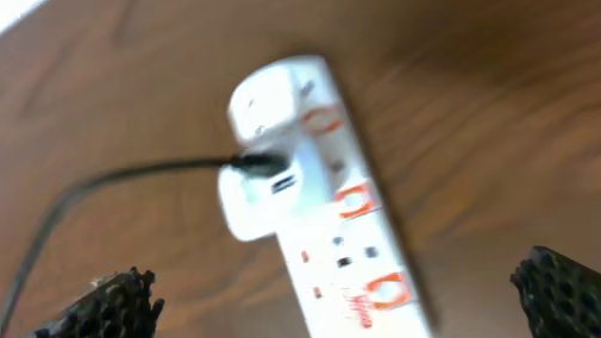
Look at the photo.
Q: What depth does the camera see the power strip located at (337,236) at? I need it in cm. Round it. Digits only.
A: 23
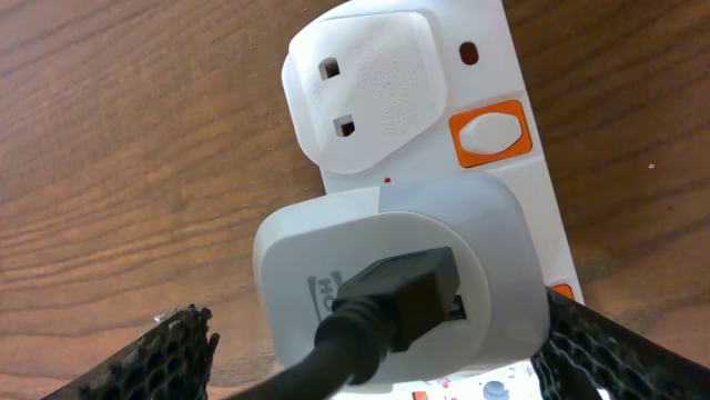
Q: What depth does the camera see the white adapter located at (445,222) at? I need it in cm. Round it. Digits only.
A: 7
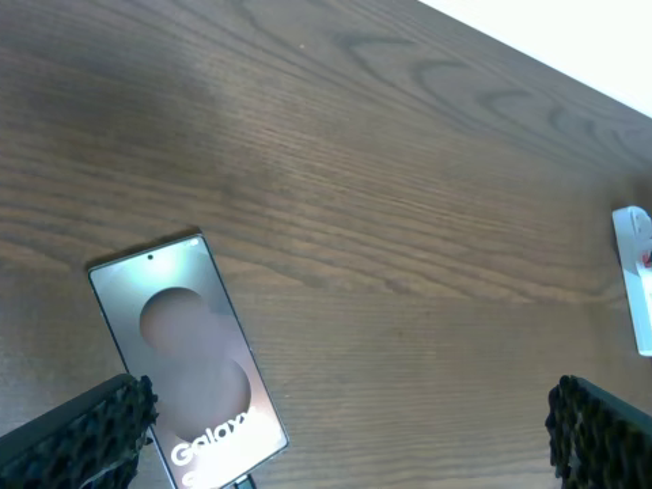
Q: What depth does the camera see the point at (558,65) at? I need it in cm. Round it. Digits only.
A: 63
